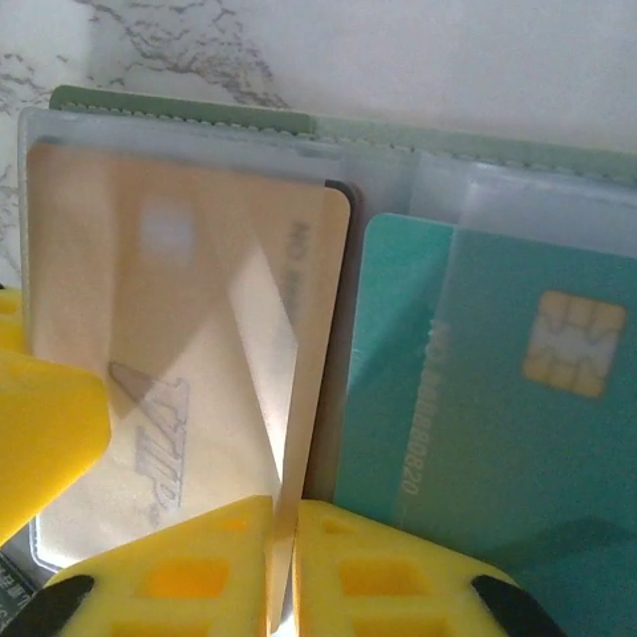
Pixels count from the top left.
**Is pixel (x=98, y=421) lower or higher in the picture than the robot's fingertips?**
higher

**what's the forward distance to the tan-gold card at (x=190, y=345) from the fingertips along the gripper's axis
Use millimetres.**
6

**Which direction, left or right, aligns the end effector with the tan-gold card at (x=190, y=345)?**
left

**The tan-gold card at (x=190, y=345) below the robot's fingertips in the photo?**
no

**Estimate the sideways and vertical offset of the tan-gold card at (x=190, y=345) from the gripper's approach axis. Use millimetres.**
left by 16 and up by 33

